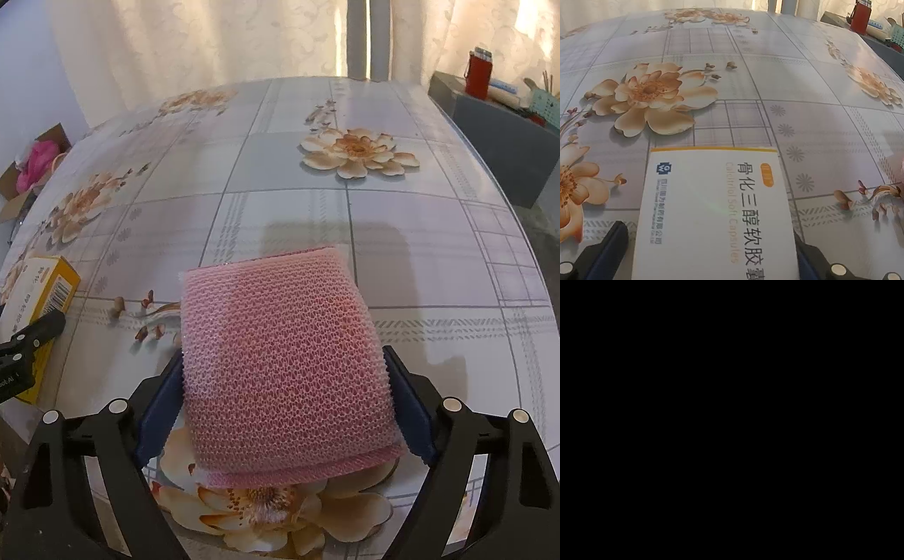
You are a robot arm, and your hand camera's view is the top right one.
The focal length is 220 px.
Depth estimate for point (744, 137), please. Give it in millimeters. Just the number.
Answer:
166
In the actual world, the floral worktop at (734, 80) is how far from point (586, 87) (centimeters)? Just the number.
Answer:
16.1
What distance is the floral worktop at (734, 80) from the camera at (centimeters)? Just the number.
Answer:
21.9
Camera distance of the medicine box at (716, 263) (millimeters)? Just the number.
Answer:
74
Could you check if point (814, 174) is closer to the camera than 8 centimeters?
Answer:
No
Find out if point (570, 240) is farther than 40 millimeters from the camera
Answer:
Yes
